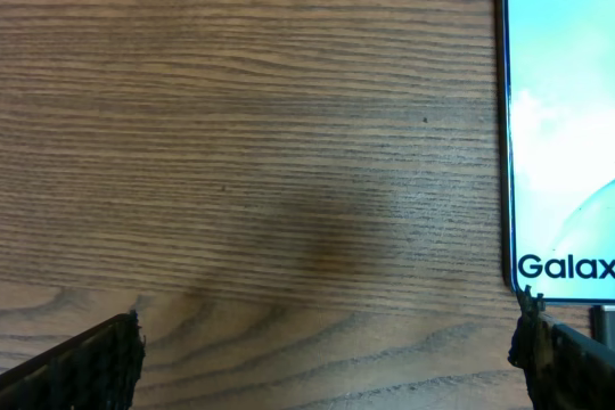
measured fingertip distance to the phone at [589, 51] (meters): 0.151
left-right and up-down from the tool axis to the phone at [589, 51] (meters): 0.107 right, 0.063 up
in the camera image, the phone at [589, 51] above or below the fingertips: above
